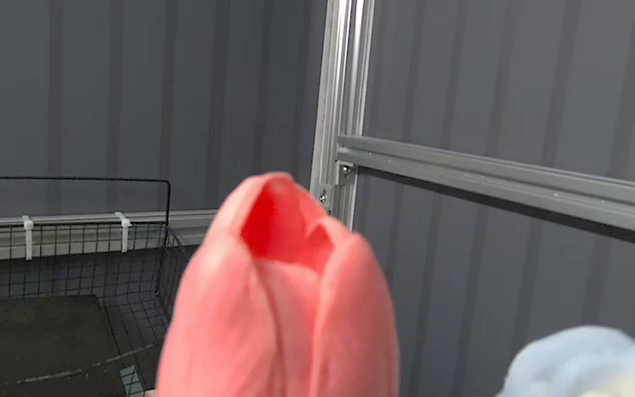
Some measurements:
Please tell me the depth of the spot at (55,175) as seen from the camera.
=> 475 millimeters
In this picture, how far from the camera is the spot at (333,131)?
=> 648 millimeters
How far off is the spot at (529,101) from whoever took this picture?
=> 470 millimeters
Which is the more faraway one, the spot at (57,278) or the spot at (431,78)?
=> the spot at (431,78)
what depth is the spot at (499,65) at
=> 493 millimeters
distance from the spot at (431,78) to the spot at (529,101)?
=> 117 millimeters
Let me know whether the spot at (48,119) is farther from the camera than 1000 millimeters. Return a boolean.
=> false
